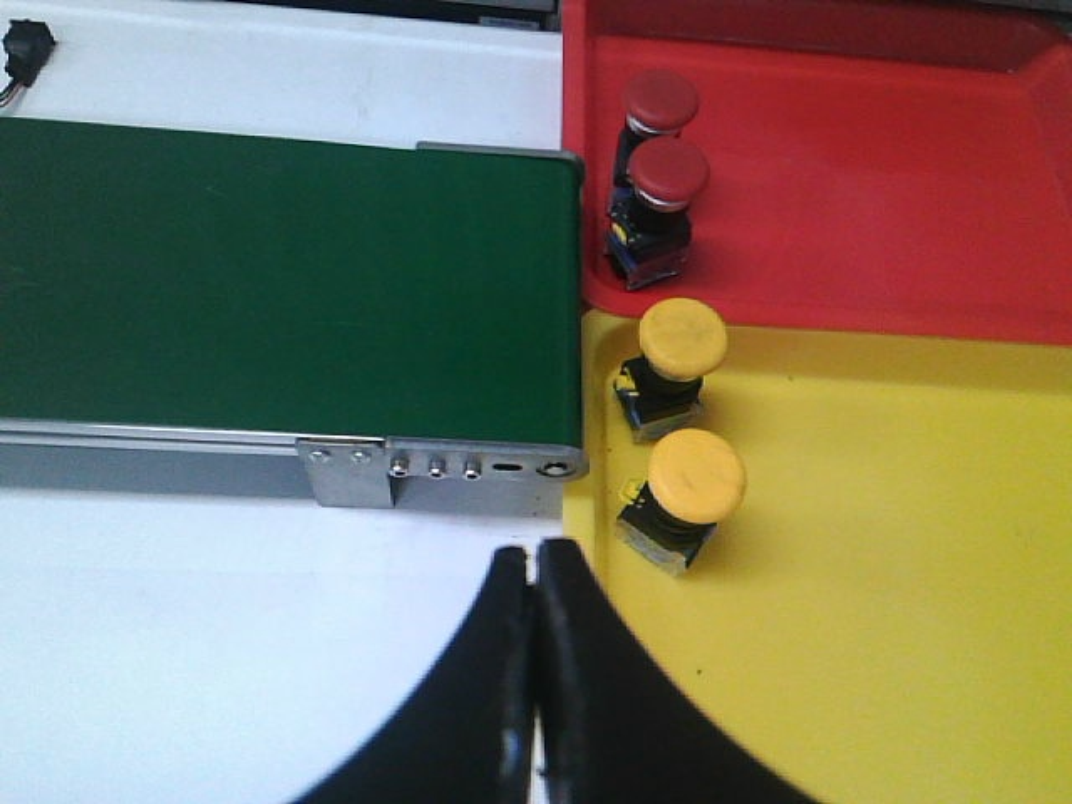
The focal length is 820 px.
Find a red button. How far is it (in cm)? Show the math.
Position in the image: (660, 99)
Edge pixels: (623, 101), (697, 101)
Apparent size = 697 - 623 = 74 px
True size ~ 3.6 cm
Distance = focal length * true size / apparent size = 820 * 3.6 / 74 = 39.9 cm
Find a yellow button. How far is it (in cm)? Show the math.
Position in the image: (697, 481)
Edge pixels: (649, 476), (744, 476)
Apparent size = 744 - 649 = 95 px
True size ~ 3.6 cm
Distance = focal length * true size / apparent size = 820 * 3.6 / 95 = 31.1 cm
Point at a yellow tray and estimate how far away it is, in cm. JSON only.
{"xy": [868, 627], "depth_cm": 36.3}
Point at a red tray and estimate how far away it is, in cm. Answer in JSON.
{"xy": [883, 141], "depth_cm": 50.5}
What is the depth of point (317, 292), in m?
0.346
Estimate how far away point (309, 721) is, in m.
0.332
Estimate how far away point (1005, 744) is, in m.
0.343
